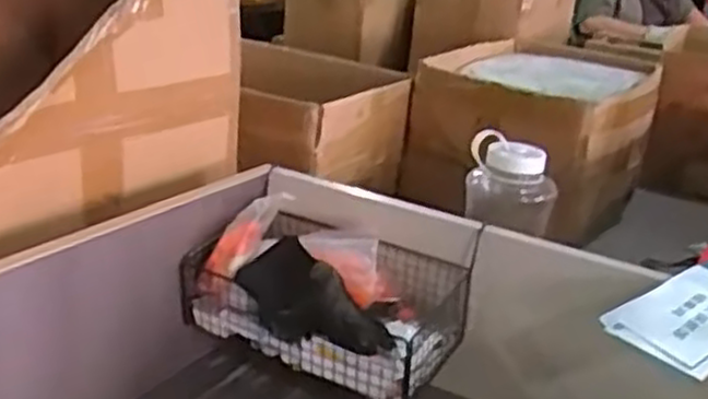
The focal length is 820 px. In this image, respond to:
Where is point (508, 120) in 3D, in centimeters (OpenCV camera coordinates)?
(25.1, -12.8, 134.5)

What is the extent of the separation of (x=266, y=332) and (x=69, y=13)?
20.18 inches

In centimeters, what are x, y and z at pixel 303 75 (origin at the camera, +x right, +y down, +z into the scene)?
(-9.1, -22.1, 147.4)

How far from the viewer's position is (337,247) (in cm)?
89.3

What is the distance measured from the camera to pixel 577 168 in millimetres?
1327

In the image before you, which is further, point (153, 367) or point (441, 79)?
point (441, 79)

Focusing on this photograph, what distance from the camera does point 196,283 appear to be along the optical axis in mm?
882

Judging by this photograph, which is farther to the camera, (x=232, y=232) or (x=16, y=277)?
(x=232, y=232)

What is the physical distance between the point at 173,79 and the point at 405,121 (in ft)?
2.00

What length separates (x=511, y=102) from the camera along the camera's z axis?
1345 millimetres

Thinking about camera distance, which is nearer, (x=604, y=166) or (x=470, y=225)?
(x=470, y=225)

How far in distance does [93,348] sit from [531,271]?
0.44 metres

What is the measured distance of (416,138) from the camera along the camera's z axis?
143.8 cm

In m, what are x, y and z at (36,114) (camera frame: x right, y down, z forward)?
(-0.299, -0.080, 0.771)

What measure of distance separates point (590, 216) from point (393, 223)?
25.79 inches

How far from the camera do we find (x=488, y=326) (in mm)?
910

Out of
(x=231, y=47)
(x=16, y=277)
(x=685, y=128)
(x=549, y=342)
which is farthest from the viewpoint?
(x=685, y=128)

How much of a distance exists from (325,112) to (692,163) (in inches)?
37.00

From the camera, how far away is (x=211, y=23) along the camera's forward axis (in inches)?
37.47

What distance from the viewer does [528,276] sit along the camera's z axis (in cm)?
85.2

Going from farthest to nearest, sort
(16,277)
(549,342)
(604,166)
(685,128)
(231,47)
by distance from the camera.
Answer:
(685,128) → (604,166) → (231,47) → (549,342) → (16,277)

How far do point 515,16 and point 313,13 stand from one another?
1.629 ft

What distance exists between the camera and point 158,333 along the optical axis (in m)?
0.87
